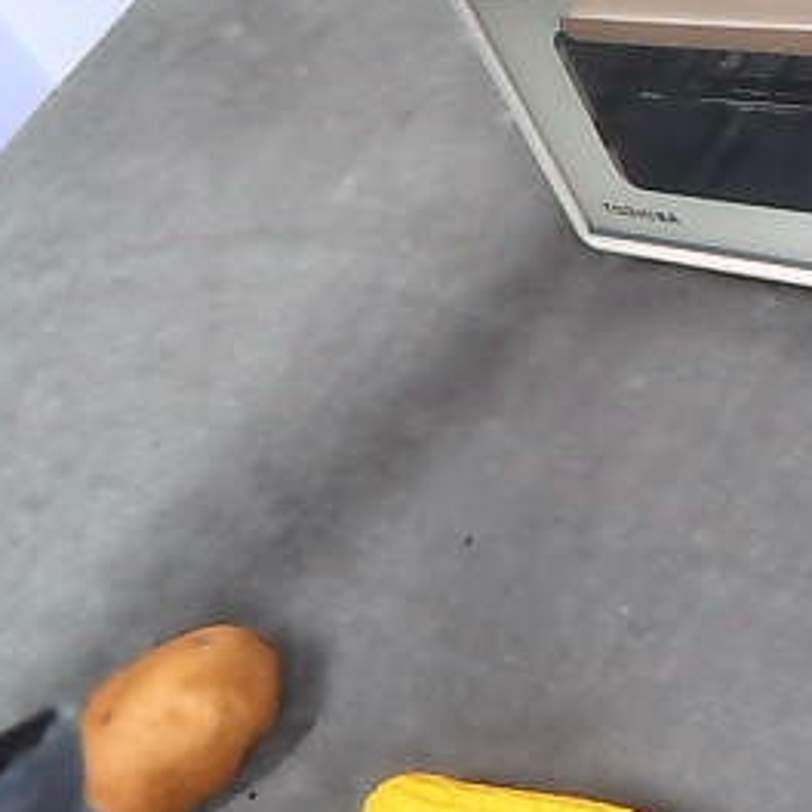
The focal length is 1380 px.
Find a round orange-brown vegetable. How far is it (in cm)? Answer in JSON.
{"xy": [173, 724], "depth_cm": 55.3}
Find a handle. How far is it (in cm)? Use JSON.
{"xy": [755, 16], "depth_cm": 43.9}
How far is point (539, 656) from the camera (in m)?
0.57
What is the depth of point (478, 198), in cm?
75.1
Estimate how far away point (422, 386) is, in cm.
68.4
